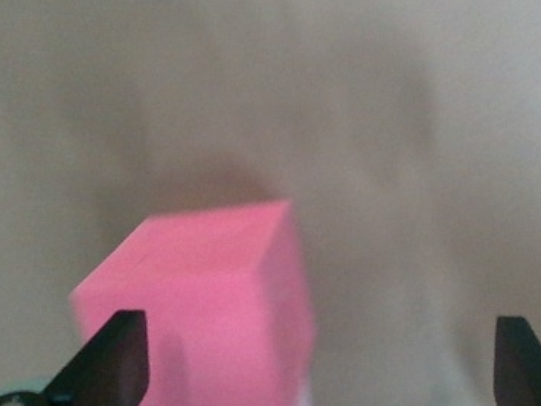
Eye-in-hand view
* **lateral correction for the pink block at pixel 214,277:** Left 3.2 cm.
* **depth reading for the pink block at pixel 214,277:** 17.0 cm.
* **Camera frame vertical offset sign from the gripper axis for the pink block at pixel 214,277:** Up.
